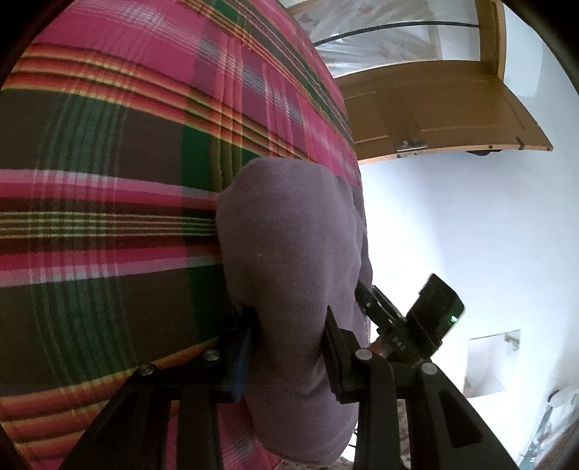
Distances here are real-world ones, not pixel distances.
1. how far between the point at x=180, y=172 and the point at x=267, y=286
~7.5 cm
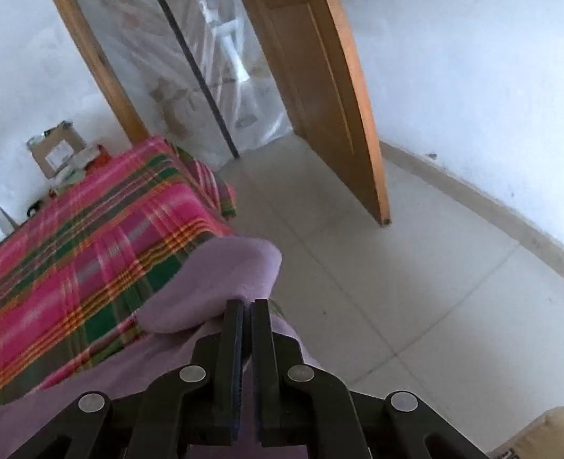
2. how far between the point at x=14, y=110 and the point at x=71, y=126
~31.6 cm
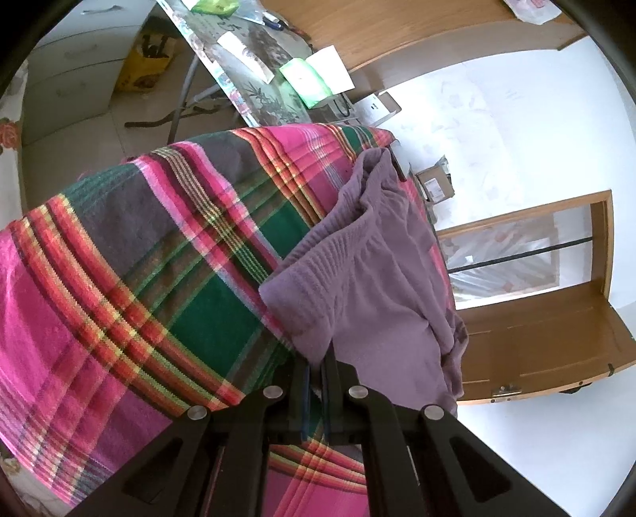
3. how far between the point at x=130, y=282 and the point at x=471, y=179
~158.0 cm
